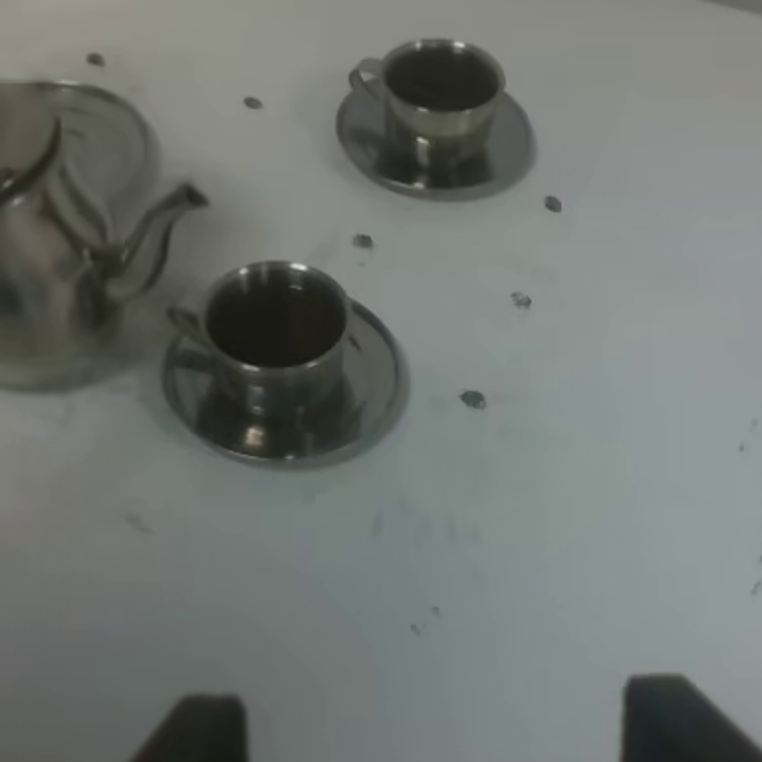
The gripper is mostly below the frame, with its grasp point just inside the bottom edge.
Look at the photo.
To line up with the stainless steel teapot seen at x=14, y=264, the gripper must shift left.
The left/right gap between the gripper fingers and the spout seen at x=137, y=264 measures 10.0 cm left.
Moving straight along its axis, the tool tip reaches the level of the stainless steel teapot seen at x=14, y=264 after 31.3 cm.
